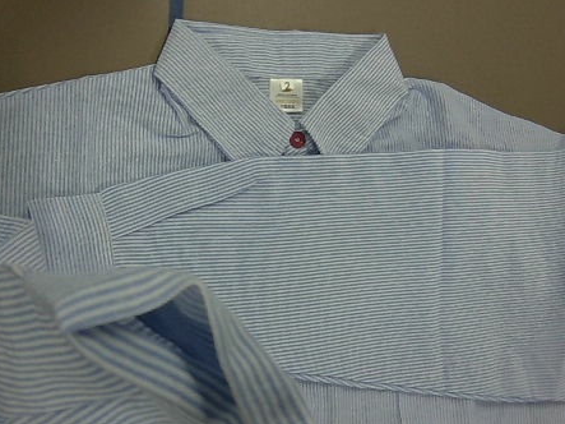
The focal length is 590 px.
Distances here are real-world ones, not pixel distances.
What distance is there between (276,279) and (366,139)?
124mm

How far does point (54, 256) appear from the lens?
35.9 cm

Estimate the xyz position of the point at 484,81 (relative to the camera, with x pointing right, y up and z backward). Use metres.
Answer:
(0.168, 0.109, -0.498)

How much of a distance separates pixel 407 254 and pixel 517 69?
0.653 ft

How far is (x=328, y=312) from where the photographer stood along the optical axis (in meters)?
0.422

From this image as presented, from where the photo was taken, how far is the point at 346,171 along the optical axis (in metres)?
0.435

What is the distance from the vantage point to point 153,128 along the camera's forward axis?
0.391m

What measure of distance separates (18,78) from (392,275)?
0.952ft

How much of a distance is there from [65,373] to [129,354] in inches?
1.09

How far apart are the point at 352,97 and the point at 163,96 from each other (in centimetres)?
13.7

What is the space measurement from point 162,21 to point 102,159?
0.106 metres

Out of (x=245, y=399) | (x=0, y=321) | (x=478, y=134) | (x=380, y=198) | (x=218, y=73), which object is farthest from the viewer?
(x=478, y=134)

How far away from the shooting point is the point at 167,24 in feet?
1.325

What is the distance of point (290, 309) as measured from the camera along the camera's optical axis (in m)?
0.411

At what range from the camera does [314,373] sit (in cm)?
41.1

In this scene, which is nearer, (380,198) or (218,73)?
(218,73)

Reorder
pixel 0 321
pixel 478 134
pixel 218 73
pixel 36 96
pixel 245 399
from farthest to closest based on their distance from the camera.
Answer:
1. pixel 478 134
2. pixel 218 73
3. pixel 36 96
4. pixel 0 321
5. pixel 245 399

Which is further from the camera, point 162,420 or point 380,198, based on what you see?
point 380,198

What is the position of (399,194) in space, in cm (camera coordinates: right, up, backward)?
(8.7, 1.3, -44.7)

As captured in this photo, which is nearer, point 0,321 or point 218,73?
point 0,321

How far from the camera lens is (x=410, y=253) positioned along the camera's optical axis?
0.448m

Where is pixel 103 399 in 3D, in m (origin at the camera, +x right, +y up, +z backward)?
(-0.063, -0.066, -0.211)

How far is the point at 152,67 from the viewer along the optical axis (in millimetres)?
395
